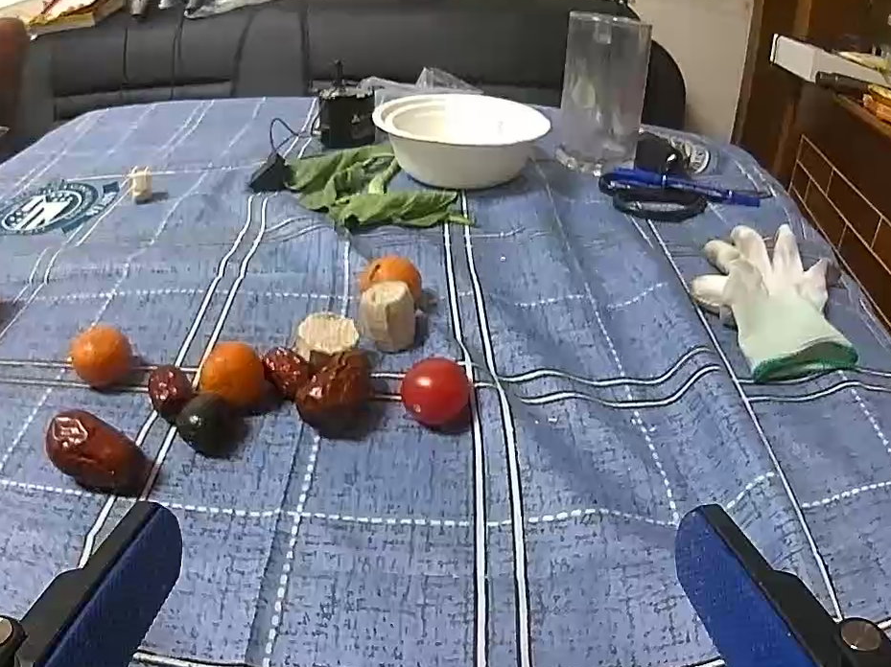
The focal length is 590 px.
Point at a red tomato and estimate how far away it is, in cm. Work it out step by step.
Location: (436, 390)
Edge pixels: (420, 361), (451, 422)
Span in pixels = √((451 - 420)² + (422 - 361)²) = 68 px
Physical span ≈ 2.9 cm
Depth = focal length × physical span / span in pixels = 590 × 2.9 / 68 = 25.2 cm
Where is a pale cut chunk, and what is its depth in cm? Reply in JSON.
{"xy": [386, 317], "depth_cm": 28.8}
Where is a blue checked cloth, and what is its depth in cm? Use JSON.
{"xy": [525, 559], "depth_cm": 20.2}
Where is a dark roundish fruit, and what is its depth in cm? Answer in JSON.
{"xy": [205, 419], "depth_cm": 23.6}
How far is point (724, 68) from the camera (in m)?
1.310
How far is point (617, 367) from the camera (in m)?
0.290
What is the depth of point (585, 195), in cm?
46.8
